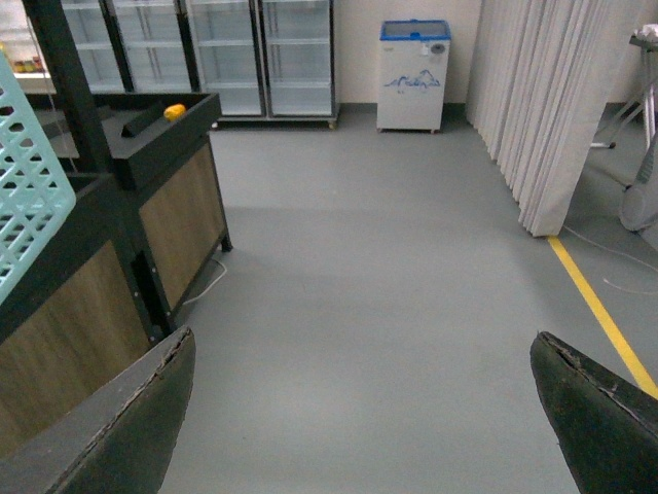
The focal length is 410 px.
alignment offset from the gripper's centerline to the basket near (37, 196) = left by 272 mm and down by 69 mm
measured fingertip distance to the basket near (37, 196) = 385 mm
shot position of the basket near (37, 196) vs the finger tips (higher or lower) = higher
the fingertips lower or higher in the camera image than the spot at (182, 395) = higher
